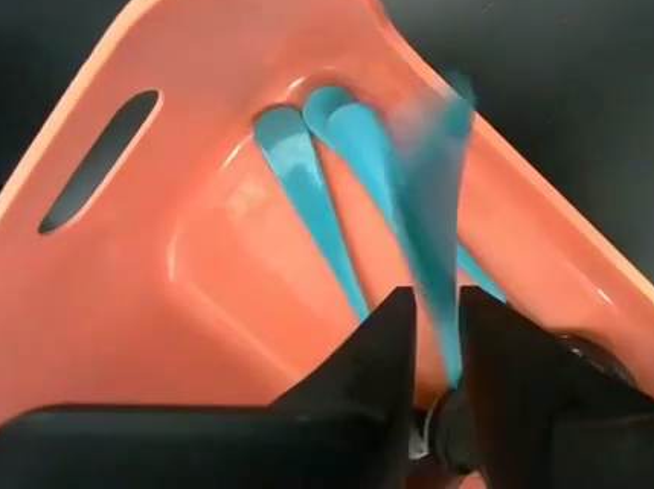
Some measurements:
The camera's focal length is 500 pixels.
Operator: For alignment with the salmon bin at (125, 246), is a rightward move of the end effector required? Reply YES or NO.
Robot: NO
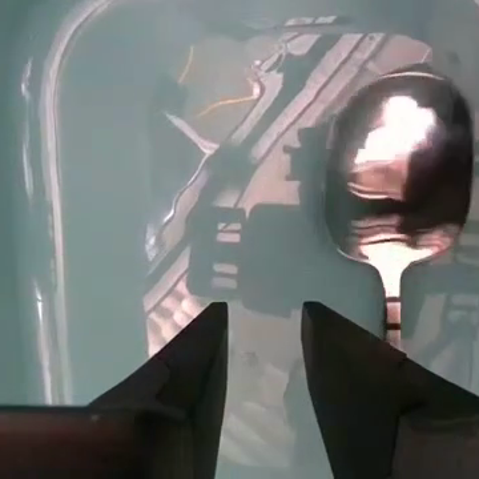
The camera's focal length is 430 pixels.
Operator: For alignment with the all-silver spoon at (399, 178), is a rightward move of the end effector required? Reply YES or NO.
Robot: YES
